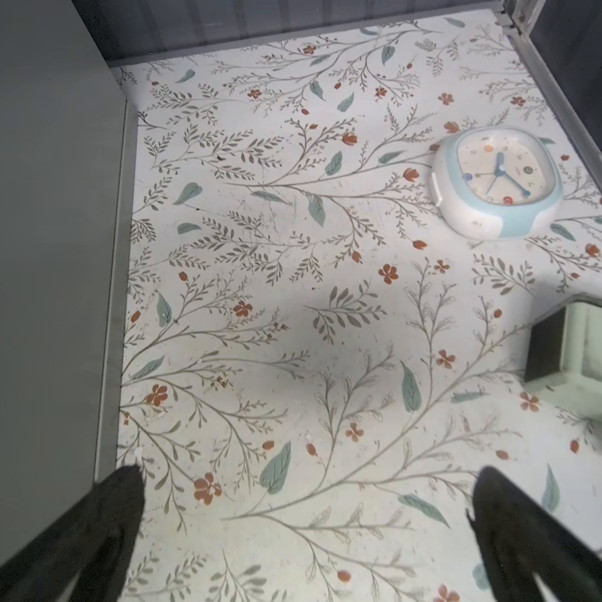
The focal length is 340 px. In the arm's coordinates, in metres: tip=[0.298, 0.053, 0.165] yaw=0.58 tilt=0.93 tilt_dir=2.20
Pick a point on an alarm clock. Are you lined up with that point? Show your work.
Alarm clock: pixel (493, 182)
Where the gripper would land if it went straight down: (318, 478)
Gap right in the image: about 0.153 m
Gap up in the image: about 0.207 m
Image right, in the arm's axes = (cos(yaw), sin(yaw)) = (cos(0.58), sin(0.58)) = (0.836, 0.548)
Image up, in the arm's axes = (-sin(yaw), cos(yaw)) = (-0.548, 0.836)
Move = gap right * image right + gap up * image up = 0.153 * (0.836, 0.548) + 0.207 * (-0.548, 0.836) = (0.014, 0.257) m
Target = tip + move = (0.298, 0.053) + (0.014, 0.257) = (0.312, 0.310) m
Distance to move = sqrt(0.014^2 + 0.257^2) = 0.257 m
Lined up (within 0.02 m)? 0.257 >= 0.02, so no
